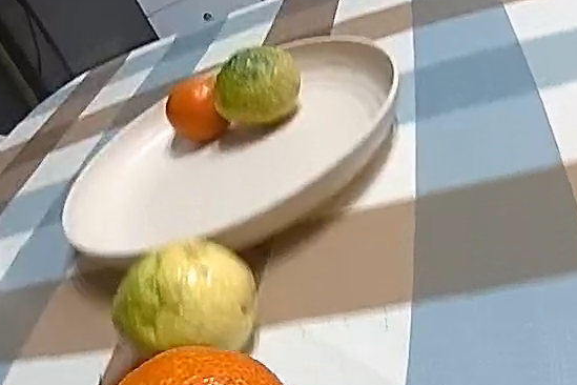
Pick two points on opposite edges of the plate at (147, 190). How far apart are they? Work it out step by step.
Real size ≈ 20.1 cm
Edge pixels: (65, 234), (396, 89)
Size in pixels = √((396 - 65)² + (234 - 89)²) = 361 px
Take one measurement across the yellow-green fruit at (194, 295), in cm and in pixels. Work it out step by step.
Real size ≈ 5.2 cm
Edge pixels: (115, 298), (255, 293)
Size in pixels = √((255 - 115)² + (298 - 293)²) = 140 px
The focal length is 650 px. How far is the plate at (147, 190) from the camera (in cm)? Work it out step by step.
Depth = focal length × real size / size in pixels = 650 × 20.1 / 361 = 36.2 cm
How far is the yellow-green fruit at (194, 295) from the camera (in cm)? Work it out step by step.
Depth = focal length × real size / size in pixels = 650 × 5.2 / 140 = 24.1 cm
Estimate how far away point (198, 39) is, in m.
0.648
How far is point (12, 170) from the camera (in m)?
0.611
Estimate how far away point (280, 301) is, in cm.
26.5
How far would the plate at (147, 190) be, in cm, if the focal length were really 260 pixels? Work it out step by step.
Depth = focal length × real size / size in pixels = 260 × 20.1 / 361 = 14.5 cm
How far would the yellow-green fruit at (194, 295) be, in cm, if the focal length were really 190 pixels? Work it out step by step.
Depth = focal length × real size / size in pixels = 190 × 5.2 / 140 = 7.1 cm
